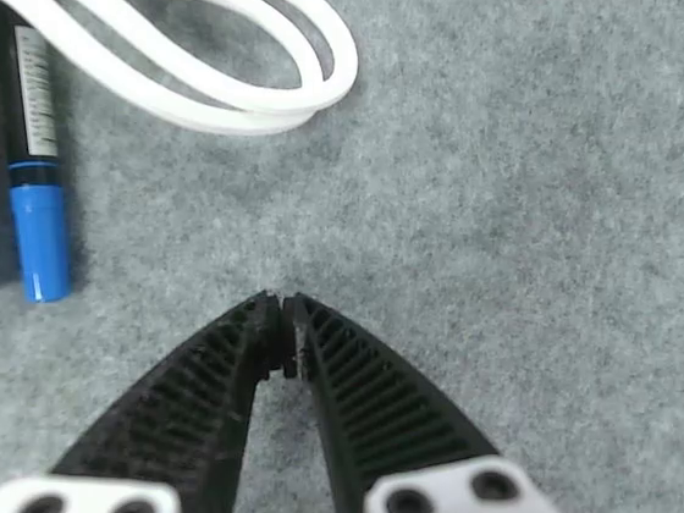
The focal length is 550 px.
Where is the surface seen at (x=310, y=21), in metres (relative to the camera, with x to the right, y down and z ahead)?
(-0.008, -0.063, 0.147)

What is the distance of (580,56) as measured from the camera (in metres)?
0.166

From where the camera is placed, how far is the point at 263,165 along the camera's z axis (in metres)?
0.145

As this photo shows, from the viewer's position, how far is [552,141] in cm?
16.4

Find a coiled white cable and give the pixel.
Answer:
[224, 60]

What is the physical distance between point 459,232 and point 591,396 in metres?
0.064

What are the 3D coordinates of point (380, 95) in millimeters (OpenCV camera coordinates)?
(11, -45, 153)

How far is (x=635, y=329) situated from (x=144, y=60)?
159mm

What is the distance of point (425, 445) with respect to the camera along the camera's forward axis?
8.9 cm

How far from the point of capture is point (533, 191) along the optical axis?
16.2cm

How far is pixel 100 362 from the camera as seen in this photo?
5.37 inches

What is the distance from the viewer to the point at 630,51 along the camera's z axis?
0.170 meters

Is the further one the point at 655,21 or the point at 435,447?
the point at 655,21

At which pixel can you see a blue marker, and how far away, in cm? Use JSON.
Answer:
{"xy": [34, 138], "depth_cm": 12.6}

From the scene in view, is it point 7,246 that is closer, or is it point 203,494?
point 203,494

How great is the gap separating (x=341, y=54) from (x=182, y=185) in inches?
2.11

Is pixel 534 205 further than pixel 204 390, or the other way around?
pixel 534 205

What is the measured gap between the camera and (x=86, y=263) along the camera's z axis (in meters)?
0.136

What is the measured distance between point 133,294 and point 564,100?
13.4 cm
